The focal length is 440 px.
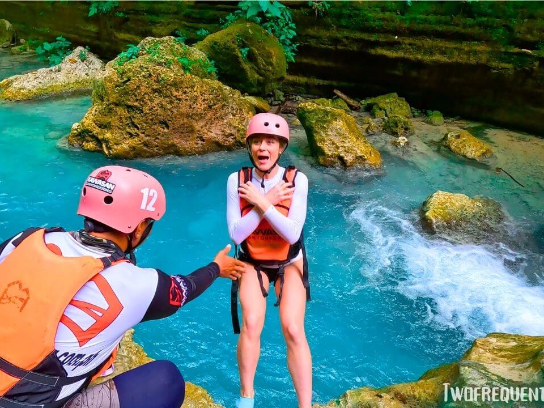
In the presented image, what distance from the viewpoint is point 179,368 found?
12.4 ft

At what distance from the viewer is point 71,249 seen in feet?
6.09

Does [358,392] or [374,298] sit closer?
[358,392]

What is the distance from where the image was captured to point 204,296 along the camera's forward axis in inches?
183

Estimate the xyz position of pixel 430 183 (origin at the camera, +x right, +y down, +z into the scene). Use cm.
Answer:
(254, -32, 702)

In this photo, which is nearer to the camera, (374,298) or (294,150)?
(374,298)

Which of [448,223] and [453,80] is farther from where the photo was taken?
[453,80]

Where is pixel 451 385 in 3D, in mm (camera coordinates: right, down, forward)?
(1037, 1045, 2528)

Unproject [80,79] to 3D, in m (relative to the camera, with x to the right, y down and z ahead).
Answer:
(-4.62, -3.01, 10.82)

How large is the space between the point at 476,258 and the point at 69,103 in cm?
872

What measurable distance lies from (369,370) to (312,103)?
5159mm

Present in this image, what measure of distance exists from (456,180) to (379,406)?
206 inches

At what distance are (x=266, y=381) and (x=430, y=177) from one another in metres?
4.81

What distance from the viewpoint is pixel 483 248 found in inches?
218

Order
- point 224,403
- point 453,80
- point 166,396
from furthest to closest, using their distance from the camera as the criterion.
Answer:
1. point 453,80
2. point 224,403
3. point 166,396

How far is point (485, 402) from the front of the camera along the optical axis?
90.0 inches

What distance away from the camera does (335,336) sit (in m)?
4.21

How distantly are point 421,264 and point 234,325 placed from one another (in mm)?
2860

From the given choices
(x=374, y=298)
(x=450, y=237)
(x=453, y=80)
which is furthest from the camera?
(x=453, y=80)

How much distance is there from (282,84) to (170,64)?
3.70 metres

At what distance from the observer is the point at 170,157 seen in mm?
7552

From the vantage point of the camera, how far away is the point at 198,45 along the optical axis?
8.97 meters

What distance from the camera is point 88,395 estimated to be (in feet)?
6.66
